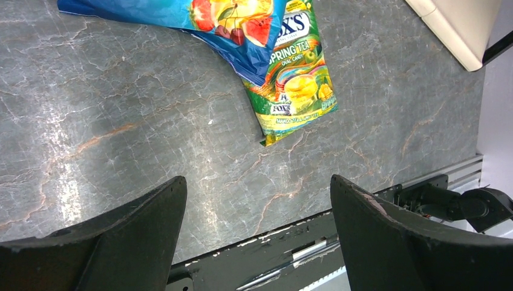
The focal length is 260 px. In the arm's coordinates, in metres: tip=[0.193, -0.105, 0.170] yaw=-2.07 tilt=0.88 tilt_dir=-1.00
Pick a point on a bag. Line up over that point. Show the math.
Bag: pixel (236, 24)
Going straight down, the gripper lands at: (184, 145)
Offset right in the picture: about 0.045 m
Offset up in the picture: about 0.122 m
Picture right, in the arm's axes = (cos(yaw), sin(yaw)) = (cos(-2.07), sin(-2.07)) = (-0.479, -0.878)
Picture up, in the arm's axes = (-sin(yaw), cos(yaw)) = (0.878, -0.479)
Move = offset right * picture right + offset up * picture up = 0.045 * (-0.479, -0.878) + 0.122 * (0.878, -0.479) = (0.086, -0.098) m
Target = tip + move = (0.193, -0.105) + (0.086, -0.098) = (0.279, -0.203) m
Length of the move = sqrt(0.086^2 + (-0.098)^2) = 0.130 m
Already lined up (within 0.02 m)? 0.130 >= 0.02, so no
